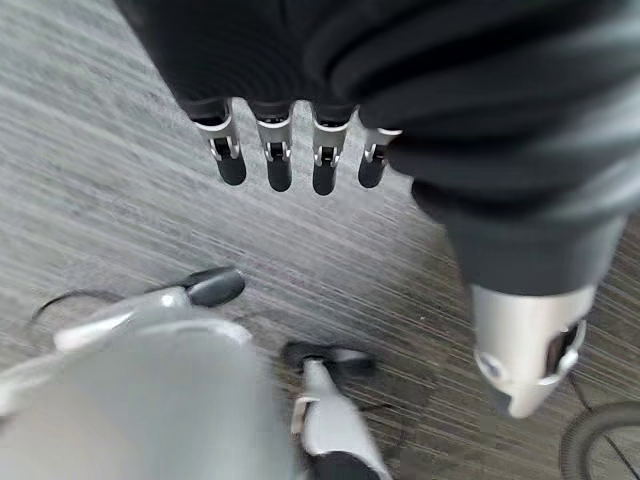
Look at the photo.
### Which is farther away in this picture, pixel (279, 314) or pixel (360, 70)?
Pixel (279, 314).

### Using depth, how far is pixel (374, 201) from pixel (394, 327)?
28.2 centimeters.

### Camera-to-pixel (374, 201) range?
65.2 centimeters.

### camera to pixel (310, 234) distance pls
63.8 centimeters.

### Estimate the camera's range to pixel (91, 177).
55.9 centimeters.

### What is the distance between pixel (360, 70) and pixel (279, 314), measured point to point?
62.0 centimeters.

